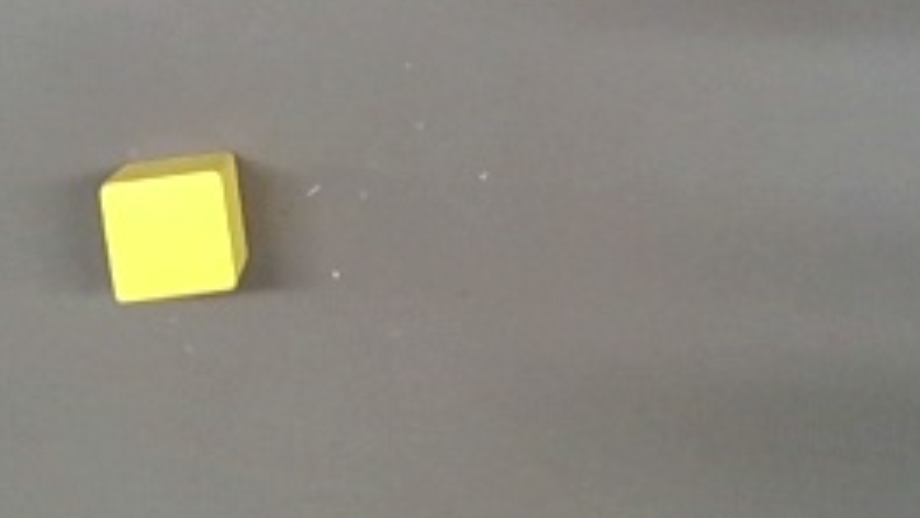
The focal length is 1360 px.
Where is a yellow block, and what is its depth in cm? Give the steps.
Pixel: (176, 229)
Opposite edges: (104, 236), (243, 219)
Span in the image = sqrt((243 - 104)^2 + (236 - 219)^2) = 140 px
Real span: about 5.5 cm
Depth = focal length * real span / span in the image = 1360 * 5.5 / 140 = 53.4 cm
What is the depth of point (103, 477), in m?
0.606
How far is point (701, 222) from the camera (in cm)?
58.5
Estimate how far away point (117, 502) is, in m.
0.607
